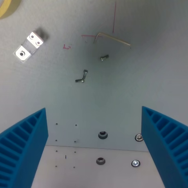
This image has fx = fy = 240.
Input: How much distance separates the camera from the small bolt @ [104, 57]? Round it. Don't use digits.
Output: Forty centimetres.
Input: how far away is the grey metal table @ [153, 78] from the camera in this shot
Round it. Don't use digits.
Output: Forty-two centimetres.
Input: How far is the metal angle bracket @ [30, 46] from where the picture was taken? Round it. Don't use digits.
Output: Thirty-seven centimetres.
Input: between pixel [93, 31] and pixel [121, 180] which is further from camera
Output: Pixel [121, 180].
Input: How much farther off is pixel [54, 100] than pixel [56, 17]? Round it. Don't use digits.
Output: Six centimetres.
